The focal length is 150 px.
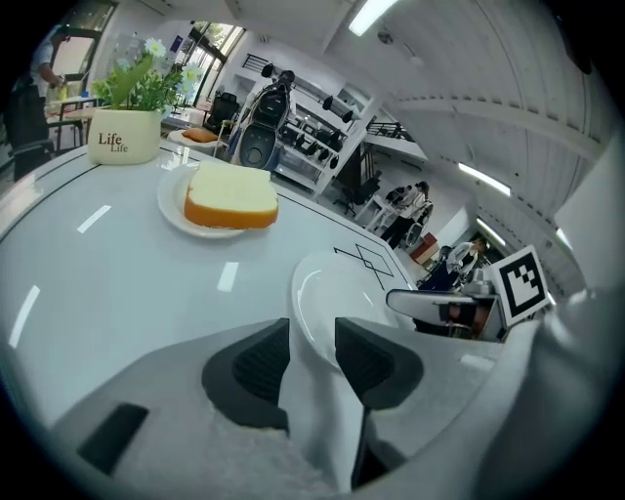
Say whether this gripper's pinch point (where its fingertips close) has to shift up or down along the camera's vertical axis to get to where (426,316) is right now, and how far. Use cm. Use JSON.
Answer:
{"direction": "down", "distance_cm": 2.7}

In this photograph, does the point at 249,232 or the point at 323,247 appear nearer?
the point at 249,232

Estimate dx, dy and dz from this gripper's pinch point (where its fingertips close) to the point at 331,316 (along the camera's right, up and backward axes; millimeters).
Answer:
(11, -17, -25)

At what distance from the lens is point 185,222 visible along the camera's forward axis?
4.26 inches

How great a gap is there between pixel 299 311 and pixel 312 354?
0.038 m

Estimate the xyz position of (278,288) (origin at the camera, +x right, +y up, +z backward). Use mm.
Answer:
(-31, -40, -133)

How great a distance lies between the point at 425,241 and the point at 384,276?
522.1 cm

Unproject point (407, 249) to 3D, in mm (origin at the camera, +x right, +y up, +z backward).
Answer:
(3256, -140, -4509)

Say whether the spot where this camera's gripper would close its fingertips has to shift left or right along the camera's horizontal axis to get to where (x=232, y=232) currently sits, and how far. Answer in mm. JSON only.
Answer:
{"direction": "left", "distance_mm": 81}

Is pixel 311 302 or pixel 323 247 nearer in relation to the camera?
pixel 311 302

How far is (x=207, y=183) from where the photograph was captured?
13.2 cm

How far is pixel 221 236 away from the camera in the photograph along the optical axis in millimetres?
120

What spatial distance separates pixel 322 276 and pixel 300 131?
2.915 meters

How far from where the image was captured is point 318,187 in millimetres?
3318

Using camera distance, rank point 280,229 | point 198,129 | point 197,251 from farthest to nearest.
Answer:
point 198,129, point 280,229, point 197,251

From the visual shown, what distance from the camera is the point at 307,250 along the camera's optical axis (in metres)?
0.197

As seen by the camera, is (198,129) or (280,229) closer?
(280,229)

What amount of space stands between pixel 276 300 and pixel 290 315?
0.018 m

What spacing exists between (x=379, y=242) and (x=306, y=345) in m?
0.383

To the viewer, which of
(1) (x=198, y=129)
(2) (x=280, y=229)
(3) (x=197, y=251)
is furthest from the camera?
(1) (x=198, y=129)

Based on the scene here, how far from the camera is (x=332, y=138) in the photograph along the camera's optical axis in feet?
7.718

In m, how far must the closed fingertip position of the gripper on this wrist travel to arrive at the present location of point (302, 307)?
0.023

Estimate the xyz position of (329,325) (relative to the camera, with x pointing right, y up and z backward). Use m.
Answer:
(0.016, -0.074, -0.126)

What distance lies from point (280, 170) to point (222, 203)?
306.9 cm

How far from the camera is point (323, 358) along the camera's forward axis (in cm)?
10.3

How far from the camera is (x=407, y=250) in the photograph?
451.5 cm

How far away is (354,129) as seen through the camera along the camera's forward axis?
100.24 inches
